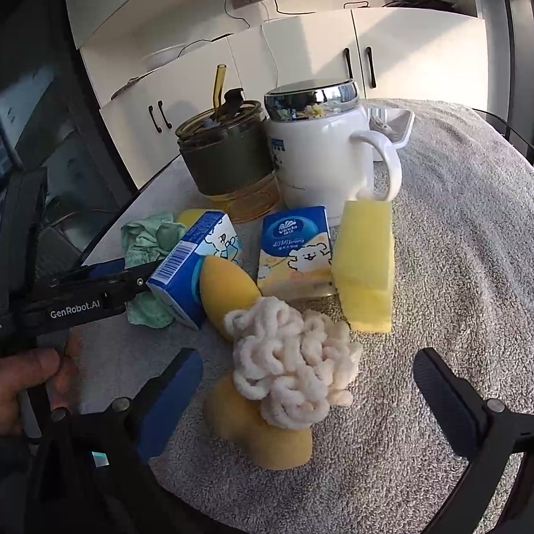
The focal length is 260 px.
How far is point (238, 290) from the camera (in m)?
0.155
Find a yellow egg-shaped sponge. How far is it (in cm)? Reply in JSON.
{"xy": [224, 291], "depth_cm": 15.2}
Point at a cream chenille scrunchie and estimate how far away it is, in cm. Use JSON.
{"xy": [292, 364], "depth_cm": 10.4}
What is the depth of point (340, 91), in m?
0.151
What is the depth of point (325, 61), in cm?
56.0
